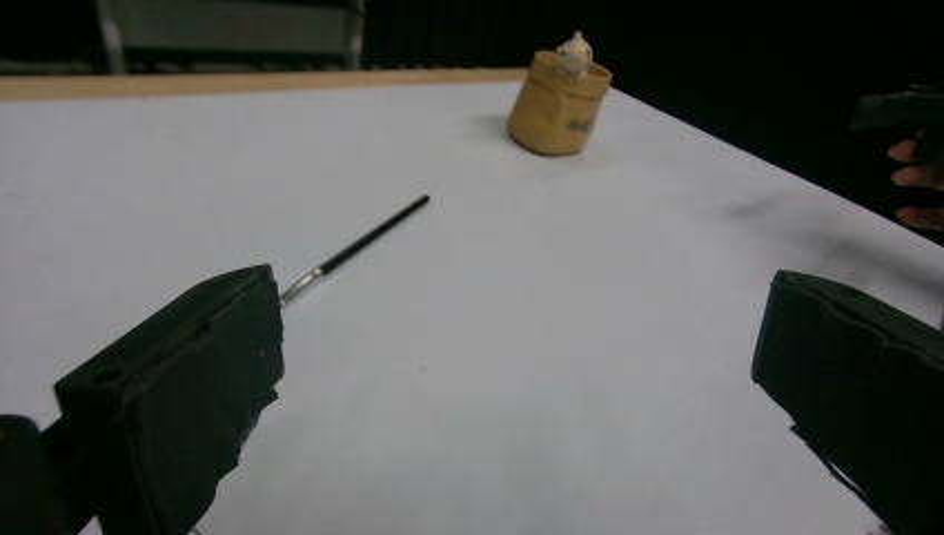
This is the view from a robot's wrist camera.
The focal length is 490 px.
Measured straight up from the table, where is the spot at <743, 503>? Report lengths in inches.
0.0 in

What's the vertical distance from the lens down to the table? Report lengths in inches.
6.8 in

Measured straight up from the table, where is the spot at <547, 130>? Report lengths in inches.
1.0 in

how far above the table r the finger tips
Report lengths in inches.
4.0 in

